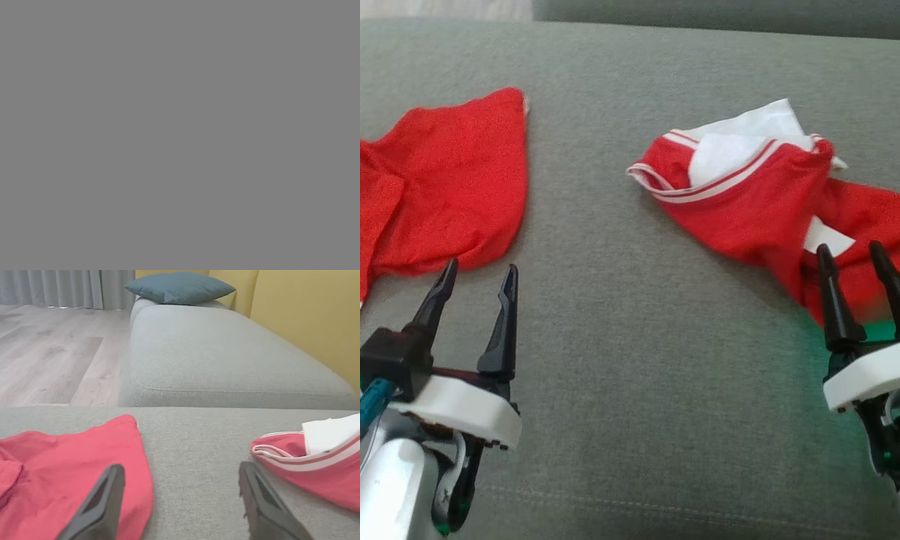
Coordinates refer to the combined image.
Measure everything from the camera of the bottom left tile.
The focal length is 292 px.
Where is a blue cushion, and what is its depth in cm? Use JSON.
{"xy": [180, 286], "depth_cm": 155.1}
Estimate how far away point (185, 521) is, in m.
0.241
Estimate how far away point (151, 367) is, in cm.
66.4
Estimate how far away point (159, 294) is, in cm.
152.2
